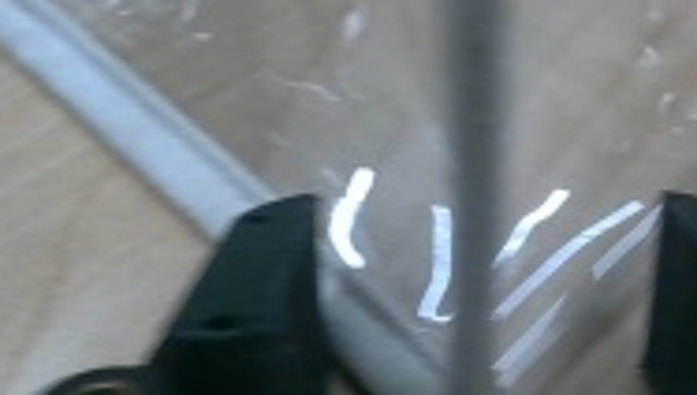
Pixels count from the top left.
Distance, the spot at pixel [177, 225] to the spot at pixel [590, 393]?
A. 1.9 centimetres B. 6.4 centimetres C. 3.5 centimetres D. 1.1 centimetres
B
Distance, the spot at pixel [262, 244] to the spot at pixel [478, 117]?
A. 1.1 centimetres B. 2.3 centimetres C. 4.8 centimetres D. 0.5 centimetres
C
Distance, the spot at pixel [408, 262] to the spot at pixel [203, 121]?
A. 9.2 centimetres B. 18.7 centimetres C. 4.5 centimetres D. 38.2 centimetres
C
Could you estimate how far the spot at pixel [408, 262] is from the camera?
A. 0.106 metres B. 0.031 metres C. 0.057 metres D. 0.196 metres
A
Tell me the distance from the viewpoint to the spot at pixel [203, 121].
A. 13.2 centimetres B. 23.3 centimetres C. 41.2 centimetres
A
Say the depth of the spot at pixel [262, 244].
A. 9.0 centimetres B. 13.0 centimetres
A
